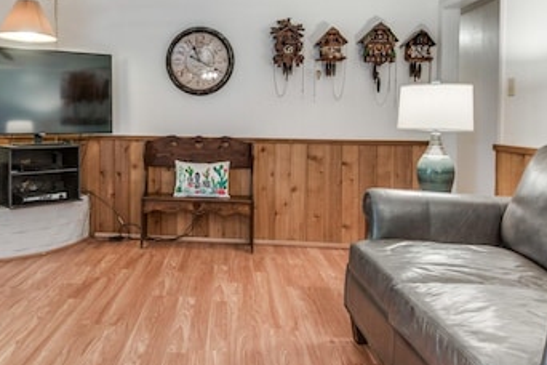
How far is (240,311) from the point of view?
2603 millimetres

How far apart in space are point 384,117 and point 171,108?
1.83 meters

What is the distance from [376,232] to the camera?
2.33m

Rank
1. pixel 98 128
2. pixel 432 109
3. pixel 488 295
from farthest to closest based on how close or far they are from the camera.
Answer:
pixel 98 128, pixel 432 109, pixel 488 295

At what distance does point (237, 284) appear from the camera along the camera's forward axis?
3.01m

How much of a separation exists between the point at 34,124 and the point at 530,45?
338cm

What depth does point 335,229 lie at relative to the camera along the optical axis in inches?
159

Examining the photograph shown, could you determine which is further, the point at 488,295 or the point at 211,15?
the point at 211,15

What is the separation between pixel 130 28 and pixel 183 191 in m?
1.54

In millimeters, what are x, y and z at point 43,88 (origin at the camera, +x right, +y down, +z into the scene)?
(-1842, -744, 3195)

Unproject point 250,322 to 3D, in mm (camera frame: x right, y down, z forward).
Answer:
(-150, 730, 2479)

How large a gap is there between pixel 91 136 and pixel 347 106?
228 centimetres

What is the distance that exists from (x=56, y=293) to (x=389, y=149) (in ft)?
9.34

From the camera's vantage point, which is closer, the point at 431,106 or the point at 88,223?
the point at 431,106

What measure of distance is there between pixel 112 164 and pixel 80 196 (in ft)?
1.34

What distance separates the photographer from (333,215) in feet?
13.2

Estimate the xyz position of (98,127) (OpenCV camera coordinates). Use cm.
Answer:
(-149, -46, 350)

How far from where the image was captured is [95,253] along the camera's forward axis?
3.39 m

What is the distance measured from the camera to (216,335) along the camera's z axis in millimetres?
2300

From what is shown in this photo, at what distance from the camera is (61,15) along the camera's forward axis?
3.57 m

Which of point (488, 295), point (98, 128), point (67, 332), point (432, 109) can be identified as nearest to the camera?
point (488, 295)

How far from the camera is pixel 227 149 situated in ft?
12.3

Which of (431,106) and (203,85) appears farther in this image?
(203,85)
